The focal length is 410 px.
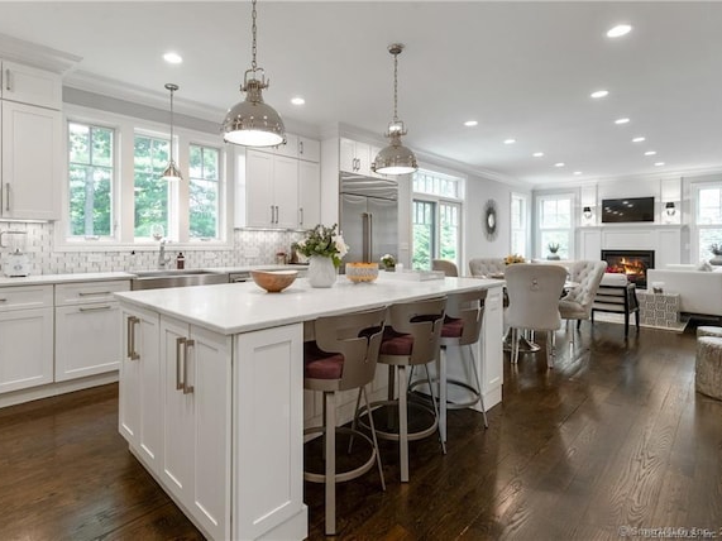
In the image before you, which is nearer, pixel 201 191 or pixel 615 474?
pixel 615 474

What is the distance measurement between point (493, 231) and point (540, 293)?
18.6ft

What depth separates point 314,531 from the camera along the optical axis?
5.72ft

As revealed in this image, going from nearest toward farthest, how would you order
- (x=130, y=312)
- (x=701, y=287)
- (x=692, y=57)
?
(x=130, y=312) < (x=692, y=57) < (x=701, y=287)

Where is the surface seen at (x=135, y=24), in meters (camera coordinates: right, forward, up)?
(-1.63, 2.93, 1.78)

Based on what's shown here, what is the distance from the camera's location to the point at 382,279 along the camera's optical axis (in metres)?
3.36

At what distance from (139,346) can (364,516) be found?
1374mm

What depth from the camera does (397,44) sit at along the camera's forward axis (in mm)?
3276

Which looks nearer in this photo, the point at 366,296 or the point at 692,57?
the point at 366,296

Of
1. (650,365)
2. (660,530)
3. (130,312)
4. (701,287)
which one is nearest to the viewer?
(660,530)

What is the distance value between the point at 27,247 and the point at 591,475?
4576 mm

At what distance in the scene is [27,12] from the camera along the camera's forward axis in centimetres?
275

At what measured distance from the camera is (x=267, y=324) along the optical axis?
1551 millimetres

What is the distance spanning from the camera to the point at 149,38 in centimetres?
311

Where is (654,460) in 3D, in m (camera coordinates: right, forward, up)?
(1.65, 2.38, -1.07)

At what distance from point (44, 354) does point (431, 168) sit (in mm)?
6230

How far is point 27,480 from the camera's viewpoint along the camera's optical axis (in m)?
2.06

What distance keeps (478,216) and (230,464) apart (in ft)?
27.3

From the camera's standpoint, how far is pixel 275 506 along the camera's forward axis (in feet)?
5.28

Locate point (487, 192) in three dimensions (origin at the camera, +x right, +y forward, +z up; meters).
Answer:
(2.82, 9.33, 1.74)

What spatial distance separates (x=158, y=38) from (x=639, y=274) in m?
10.3

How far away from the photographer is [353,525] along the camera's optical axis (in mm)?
1777

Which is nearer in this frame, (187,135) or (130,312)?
(130,312)
